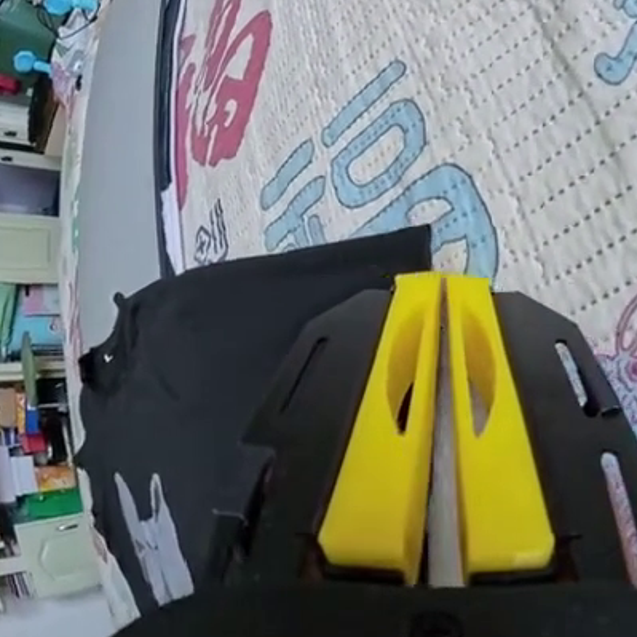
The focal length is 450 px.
### Could you estimate how far point (363, 505) is from the camera? In millimeters, please. Just the number.
68

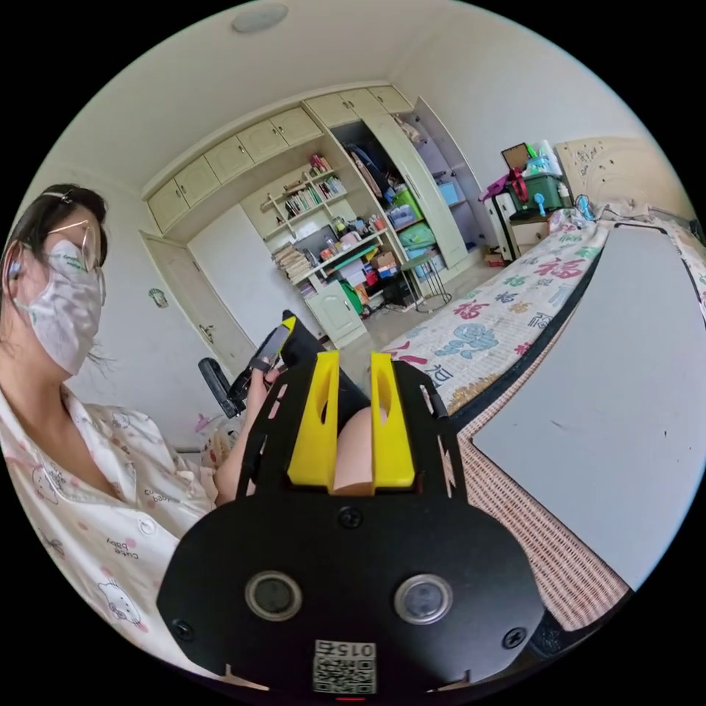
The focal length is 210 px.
### Could you estimate how far point (430, 328) is from the camera? In millimeters, please. Just the number.
723

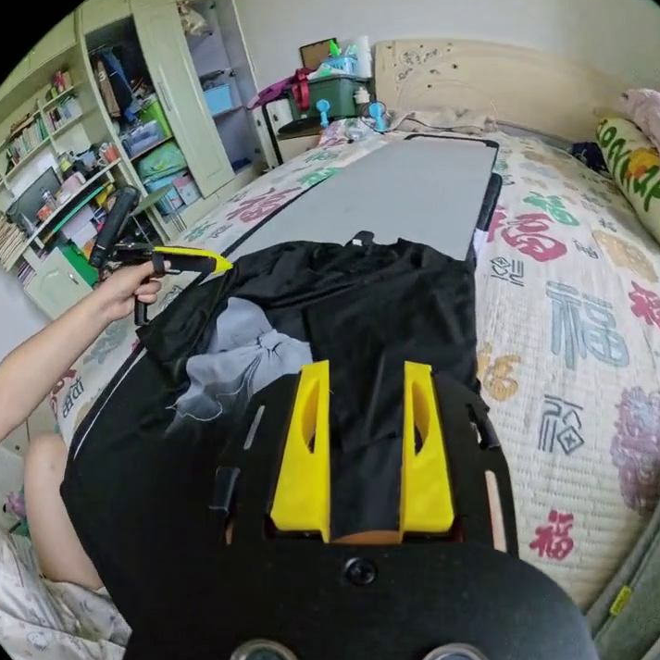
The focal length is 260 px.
### Could you estimate how far point (138, 414) is from the camera? In millimeters, please. Just the number.
360

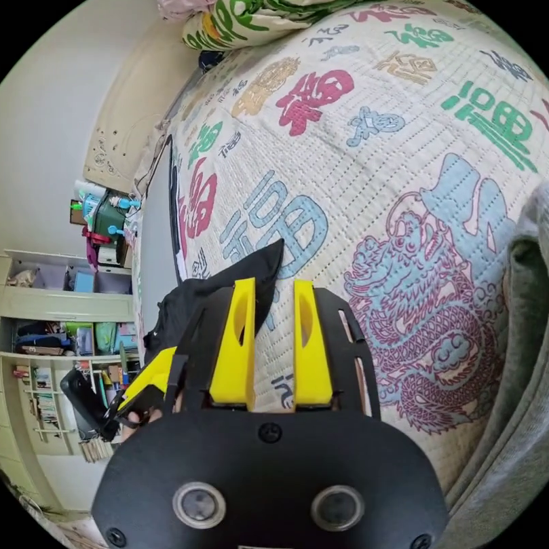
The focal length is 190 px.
### Could you estimate how far point (309, 263) is from the camera? In millimeters, please. Just the number.
194

